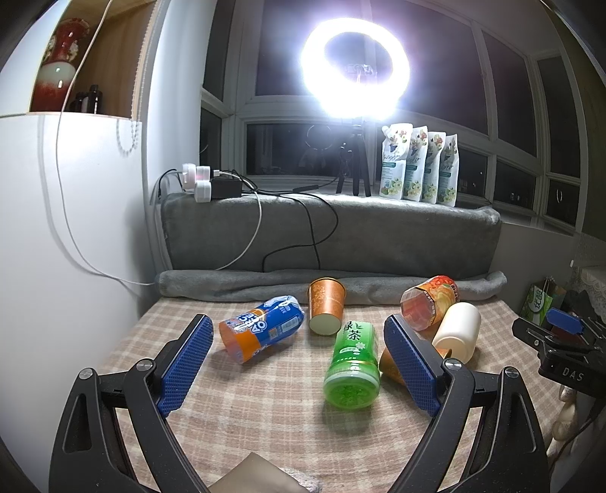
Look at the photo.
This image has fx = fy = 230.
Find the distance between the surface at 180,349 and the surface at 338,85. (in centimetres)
57.8 centimetres
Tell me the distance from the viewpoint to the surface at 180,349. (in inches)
3.2 inches
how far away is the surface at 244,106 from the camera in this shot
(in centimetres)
102.0 centimetres
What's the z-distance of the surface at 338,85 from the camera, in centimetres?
44.1 centimetres
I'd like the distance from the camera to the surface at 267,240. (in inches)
18.5 inches
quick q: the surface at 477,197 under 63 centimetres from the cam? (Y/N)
N
